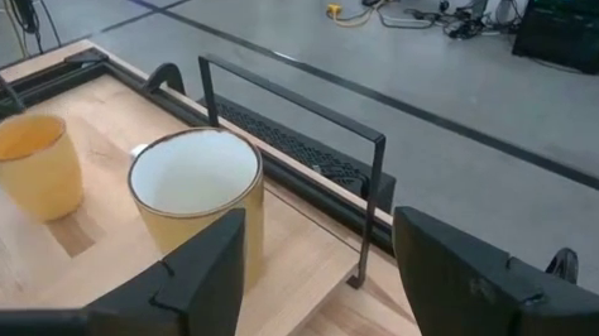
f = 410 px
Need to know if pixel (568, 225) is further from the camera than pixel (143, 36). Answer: No.
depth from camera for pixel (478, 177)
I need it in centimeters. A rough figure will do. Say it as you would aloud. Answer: One hundred sixty-nine centimetres.
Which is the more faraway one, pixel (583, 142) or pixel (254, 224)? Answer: Pixel (583, 142).
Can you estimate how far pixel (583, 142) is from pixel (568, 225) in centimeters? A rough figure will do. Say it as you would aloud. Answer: Fifty-three centimetres.
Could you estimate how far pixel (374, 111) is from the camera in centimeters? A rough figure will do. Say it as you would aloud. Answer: Two hundred six centimetres.
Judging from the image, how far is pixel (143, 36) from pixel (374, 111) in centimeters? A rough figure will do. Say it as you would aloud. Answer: One hundred eighty-one centimetres.
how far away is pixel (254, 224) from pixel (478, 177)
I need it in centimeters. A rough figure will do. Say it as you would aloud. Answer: One hundred fifty-eight centimetres.
